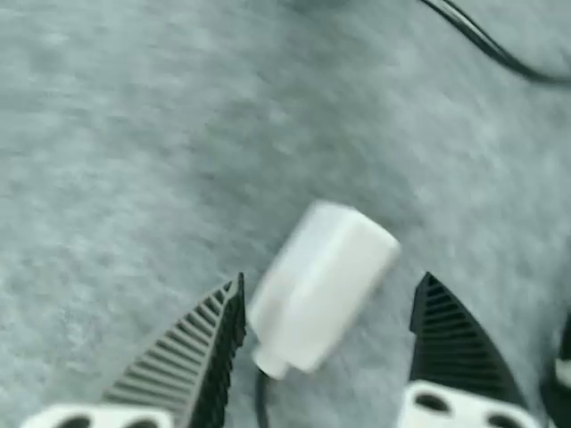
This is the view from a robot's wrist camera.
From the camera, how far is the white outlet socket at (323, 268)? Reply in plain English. From where the picture was taken, the white outlet socket at (323, 268) is about 0.12 m away.
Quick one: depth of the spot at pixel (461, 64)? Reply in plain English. The distance from the camera to the spot at pixel (461, 64) is 0.15 m.
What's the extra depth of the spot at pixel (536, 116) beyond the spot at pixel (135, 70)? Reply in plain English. The extra depth of the spot at pixel (536, 116) over the spot at pixel (135, 70) is 0.03 m.
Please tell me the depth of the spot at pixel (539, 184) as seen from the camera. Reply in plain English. The camera sees the spot at pixel (539, 184) at a depth of 0.16 m.
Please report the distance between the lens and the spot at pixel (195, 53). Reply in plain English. From the viewpoint of this photo, the spot at pixel (195, 53) is 0.13 m away.
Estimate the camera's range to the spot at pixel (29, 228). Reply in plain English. Relative to the camera, the spot at pixel (29, 228) sits at a depth of 0.13 m.
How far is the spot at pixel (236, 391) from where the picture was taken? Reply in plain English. As far as I can tell, the spot at pixel (236, 391) is 0.14 m from the camera.
